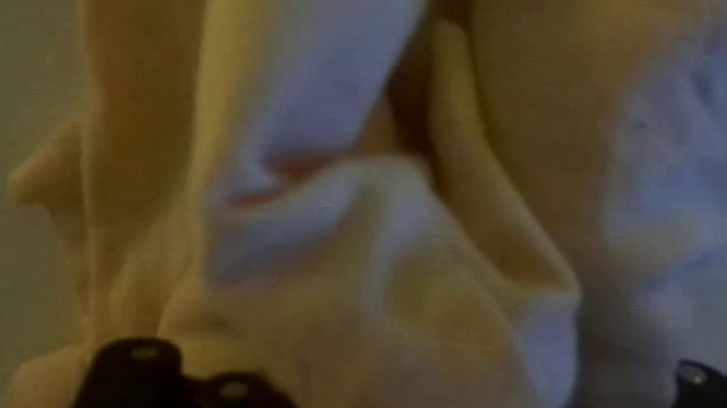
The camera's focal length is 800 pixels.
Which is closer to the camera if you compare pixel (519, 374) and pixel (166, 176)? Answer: pixel (519, 374)
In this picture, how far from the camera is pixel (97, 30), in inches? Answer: 6.4
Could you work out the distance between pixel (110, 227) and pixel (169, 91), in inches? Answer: 1.3
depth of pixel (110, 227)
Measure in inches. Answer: 6.9
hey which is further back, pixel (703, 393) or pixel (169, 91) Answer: pixel (169, 91)
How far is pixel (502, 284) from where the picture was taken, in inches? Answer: 4.6
